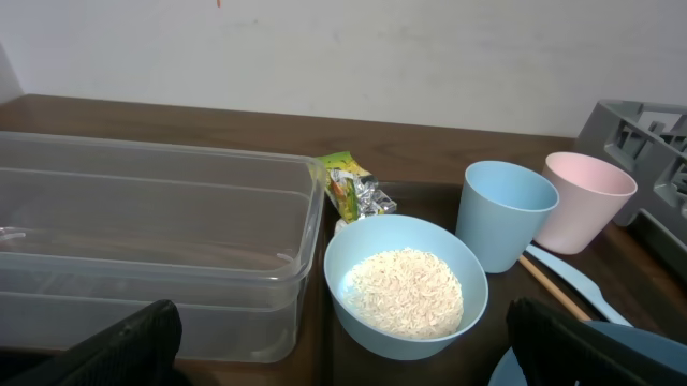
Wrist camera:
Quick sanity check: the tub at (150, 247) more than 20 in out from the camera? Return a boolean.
False
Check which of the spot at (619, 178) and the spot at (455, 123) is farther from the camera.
The spot at (455, 123)
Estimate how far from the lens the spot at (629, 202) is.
Approx. 15.2 in
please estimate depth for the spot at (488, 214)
Approx. 10.9 in
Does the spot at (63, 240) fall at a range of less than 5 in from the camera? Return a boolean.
False
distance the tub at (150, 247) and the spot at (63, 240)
Approx. 3.1 in
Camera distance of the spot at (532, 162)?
Approx. 20.3 in
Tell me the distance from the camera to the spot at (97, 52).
Approx. 22.3 in
